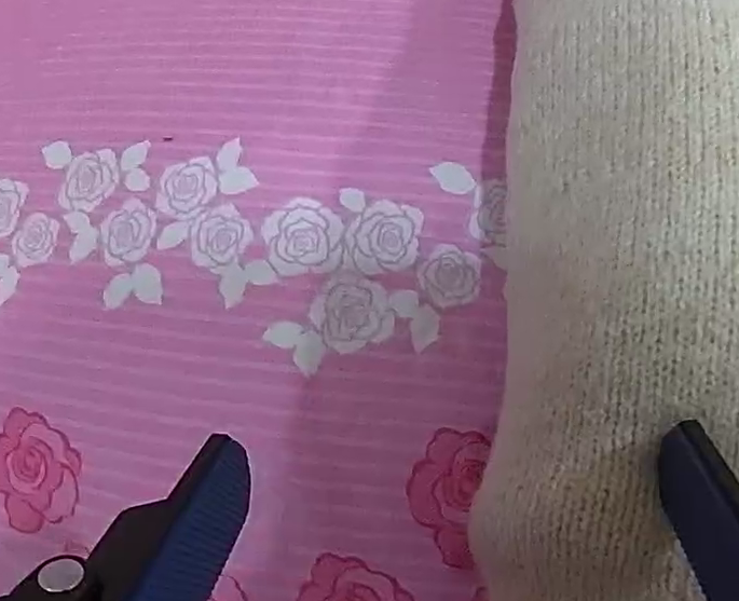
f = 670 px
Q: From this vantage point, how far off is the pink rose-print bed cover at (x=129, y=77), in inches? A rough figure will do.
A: Approximately 9 in.
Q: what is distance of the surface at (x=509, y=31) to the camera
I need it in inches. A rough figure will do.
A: It's 9 in away.
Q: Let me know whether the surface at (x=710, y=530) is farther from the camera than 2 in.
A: Yes.
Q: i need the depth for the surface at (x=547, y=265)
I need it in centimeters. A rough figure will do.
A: 15 cm or so.
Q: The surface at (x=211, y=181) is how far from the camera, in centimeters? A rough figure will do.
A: Roughly 21 cm.
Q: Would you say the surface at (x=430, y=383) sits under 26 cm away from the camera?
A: Yes.
